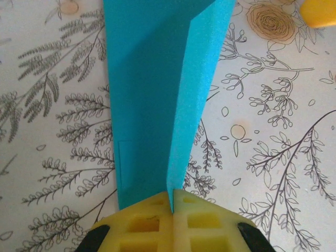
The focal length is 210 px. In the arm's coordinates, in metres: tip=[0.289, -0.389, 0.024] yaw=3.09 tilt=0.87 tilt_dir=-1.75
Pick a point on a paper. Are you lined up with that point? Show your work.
Paper: pixel (152, 94)
Where the gripper would land if lowered straight down: (172, 202)
Error right in the picture ≈ -0.011 m
Error up in the picture ≈ 0.056 m
Picture right, in the arm's axes = (cos(yaw), sin(yaw)) = (cos(3.09), sin(3.09)) = (-0.999, 0.052)
Picture up, in the arm's axes = (-sin(yaw), cos(yaw)) = (-0.052, -0.999)
Move = error right × picture right + error up × picture up = -0.011 × (-0.999, 0.052) + 0.056 × (-0.052, -0.999) = (0.008, -0.057) m
Target = tip + move = (0.289, -0.389) + (0.008, -0.057) = (0.297, -0.446) m
Distance to move = √(0.008² + (-0.057)²) = 0.058 m
Lined up (within 0.02 m)? 0.058 ≥ 0.02, so no
